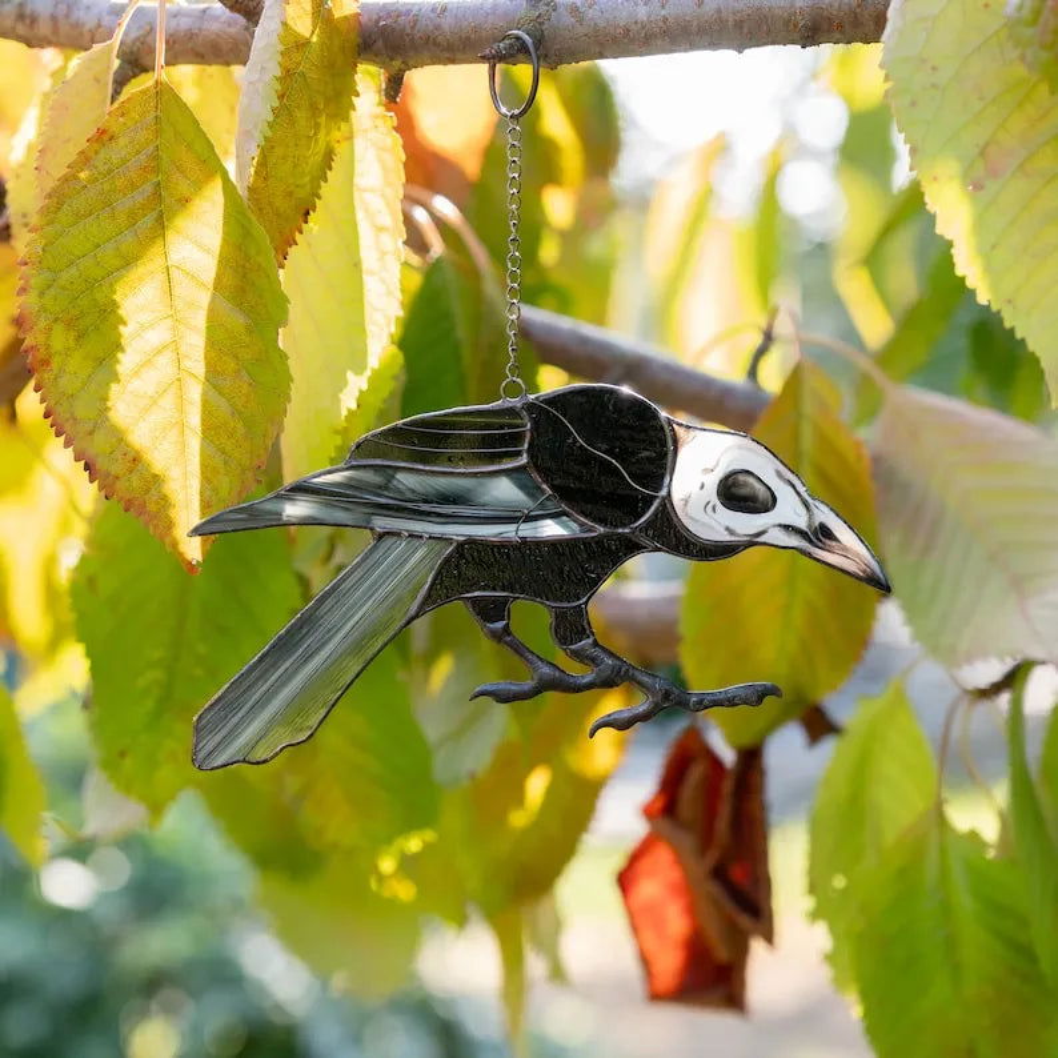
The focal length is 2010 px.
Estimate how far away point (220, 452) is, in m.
0.504
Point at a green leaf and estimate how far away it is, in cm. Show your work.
Location: (155, 317)
Endpoints: (131, 93), (187, 561)
Apparent size = √((187 - 131)² + (561 - 93)²) = 471 px
True size ≈ 11.9 cm
Distance = focal length · true size / apparent size = 2010 · 11.9 / 471 = 50.8 cm
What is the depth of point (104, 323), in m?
0.508
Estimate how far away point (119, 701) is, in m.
0.660
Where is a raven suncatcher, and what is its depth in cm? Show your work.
Location: (512, 549)
Endpoints: (203, 709), (789, 469)
Apparent size = √((789 - 203)² + (709 - 469)²) = 633 px
True size ≈ 17.2 cm
Distance = focal length · true size / apparent size = 2010 · 17.2 / 633 = 54.6 cm
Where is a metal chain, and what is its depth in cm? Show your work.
Location: (513, 213)
Endpoints: (511, 397), (516, 29)
Apparent size = √((516 - 511)² + (397 - 29)²) = 368 px
True size ≈ 10.6 cm
Distance = focal length · true size / apparent size = 2010 · 10.6 / 368 = 57.9 cm
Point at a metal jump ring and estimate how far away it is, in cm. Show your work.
Location: (532, 87)
Endpoints: (508, 117), (524, 33)
Apparent size = √((524 - 508)² + (117 - 33)²) = 86 px
True size ≈ 2.4 cm
Distance = focal length · true size / apparent size = 2010 · 2.4 / 86 = 56.1 cm
